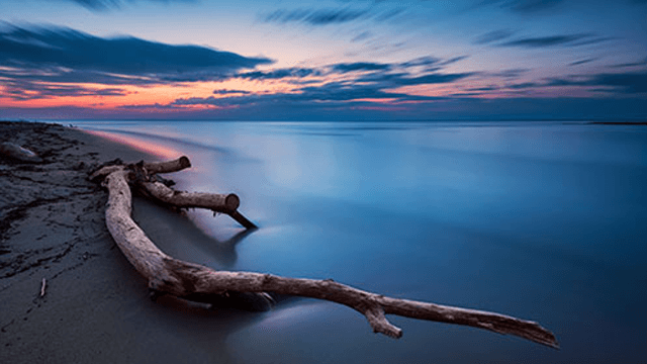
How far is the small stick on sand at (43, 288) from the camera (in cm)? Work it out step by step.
Edge pixels: (44, 277), (42, 297)
Actual span: about 17.8 cm
Apparent span = sqrt((44 - 42)^2 + (297 - 277)^2) = 20 px
Focal length: about 330 px
Depth = focal length * actual span / apparent span = 330 * 17.8 / 20 = 293.7 cm
